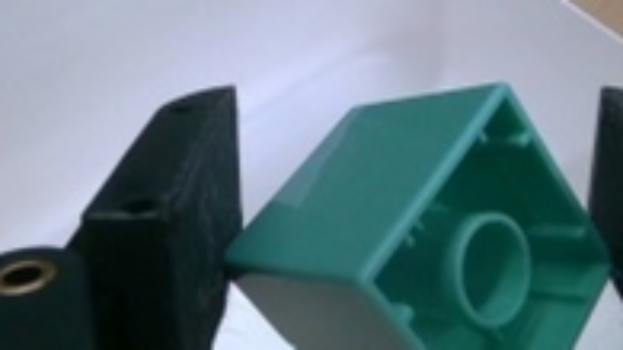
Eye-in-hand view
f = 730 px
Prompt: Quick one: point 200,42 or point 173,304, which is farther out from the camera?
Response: point 200,42

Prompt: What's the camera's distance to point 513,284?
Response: about 8.6 cm

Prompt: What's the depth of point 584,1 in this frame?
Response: about 43.7 cm

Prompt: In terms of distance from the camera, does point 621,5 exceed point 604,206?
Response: yes

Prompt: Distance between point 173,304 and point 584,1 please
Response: about 42.5 cm

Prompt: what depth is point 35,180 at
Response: about 26.6 cm

